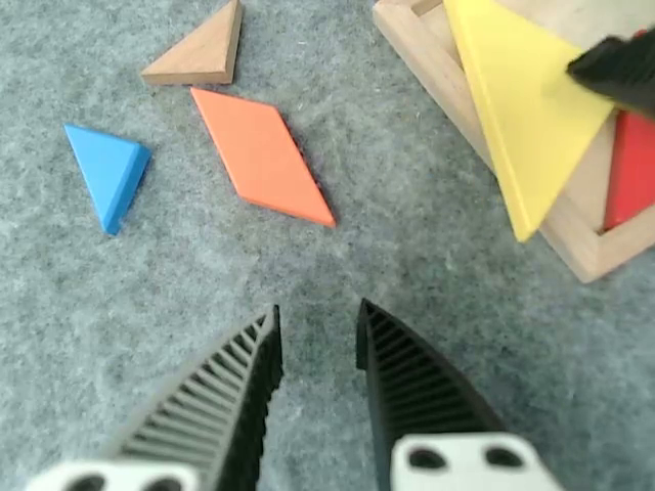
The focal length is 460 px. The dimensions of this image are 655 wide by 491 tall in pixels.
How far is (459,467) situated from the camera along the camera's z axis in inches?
2.74

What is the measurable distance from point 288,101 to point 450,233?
7.8cm

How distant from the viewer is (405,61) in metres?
0.174

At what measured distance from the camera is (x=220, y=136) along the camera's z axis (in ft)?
0.558

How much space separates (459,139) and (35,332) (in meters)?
0.169

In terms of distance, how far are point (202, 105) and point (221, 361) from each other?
0.106 m

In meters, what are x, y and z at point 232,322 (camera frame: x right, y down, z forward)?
(-0.029, 0.029, 0.163)

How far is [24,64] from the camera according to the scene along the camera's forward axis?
0.631 feet

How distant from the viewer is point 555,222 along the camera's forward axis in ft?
0.486

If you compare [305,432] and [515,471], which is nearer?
[515,471]

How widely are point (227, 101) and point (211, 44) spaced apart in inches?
1.01

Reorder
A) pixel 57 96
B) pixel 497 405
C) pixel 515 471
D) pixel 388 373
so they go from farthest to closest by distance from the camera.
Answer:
pixel 57 96 → pixel 497 405 → pixel 388 373 → pixel 515 471

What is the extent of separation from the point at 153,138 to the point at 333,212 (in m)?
0.076

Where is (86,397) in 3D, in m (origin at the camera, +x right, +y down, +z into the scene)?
(-0.081, 0.055, 0.164)

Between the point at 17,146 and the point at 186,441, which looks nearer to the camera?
the point at 186,441

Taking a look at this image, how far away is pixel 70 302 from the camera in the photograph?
0.170 metres

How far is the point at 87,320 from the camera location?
0.169 m

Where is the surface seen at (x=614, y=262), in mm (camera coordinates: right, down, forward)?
(92, 7, 145)

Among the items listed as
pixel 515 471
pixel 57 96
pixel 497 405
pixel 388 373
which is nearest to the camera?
pixel 515 471

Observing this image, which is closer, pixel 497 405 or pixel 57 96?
pixel 497 405

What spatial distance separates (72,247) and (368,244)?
110mm

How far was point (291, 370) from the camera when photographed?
15.9 cm

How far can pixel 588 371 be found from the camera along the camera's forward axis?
0.150 m
